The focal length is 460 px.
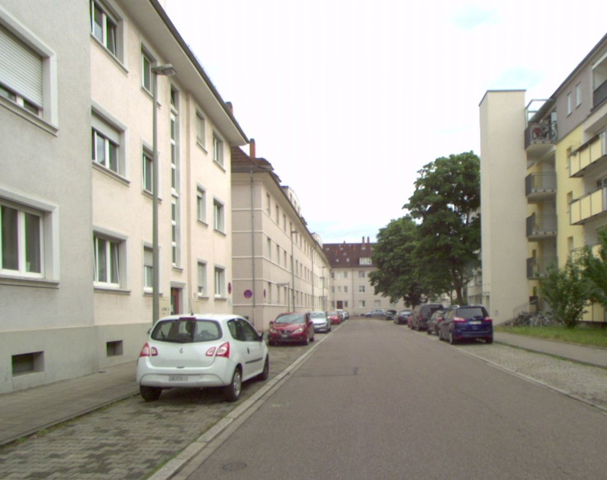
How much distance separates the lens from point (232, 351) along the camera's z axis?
7.83m

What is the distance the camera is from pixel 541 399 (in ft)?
24.3

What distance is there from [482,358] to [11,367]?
475 inches

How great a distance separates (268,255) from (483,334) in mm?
16671

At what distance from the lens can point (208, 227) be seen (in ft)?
66.7

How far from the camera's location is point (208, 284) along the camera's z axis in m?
20.1

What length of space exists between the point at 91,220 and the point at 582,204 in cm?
2375

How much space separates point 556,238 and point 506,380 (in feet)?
82.5

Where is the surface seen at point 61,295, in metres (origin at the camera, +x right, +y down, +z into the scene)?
(-4.86, 1.21, 10.02)

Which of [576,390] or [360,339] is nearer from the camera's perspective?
[576,390]

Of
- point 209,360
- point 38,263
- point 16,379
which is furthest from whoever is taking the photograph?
point 38,263

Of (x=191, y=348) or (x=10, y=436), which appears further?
(x=191, y=348)

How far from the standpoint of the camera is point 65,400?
844cm

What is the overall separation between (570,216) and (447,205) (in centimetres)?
2051

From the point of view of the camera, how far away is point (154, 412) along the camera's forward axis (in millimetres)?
7565

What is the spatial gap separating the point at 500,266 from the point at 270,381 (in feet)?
78.7

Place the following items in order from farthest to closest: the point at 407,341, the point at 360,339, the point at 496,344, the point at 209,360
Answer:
the point at 360,339
the point at 407,341
the point at 496,344
the point at 209,360

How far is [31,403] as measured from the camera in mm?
8127

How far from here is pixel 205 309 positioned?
19463 millimetres

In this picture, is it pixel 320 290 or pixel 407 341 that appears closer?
pixel 407 341

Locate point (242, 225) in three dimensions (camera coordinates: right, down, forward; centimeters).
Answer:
(-360, -72, 3027)

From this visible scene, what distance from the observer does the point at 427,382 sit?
369 inches

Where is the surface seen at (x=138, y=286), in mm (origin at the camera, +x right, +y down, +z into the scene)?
(-4694, 1430, 13996)
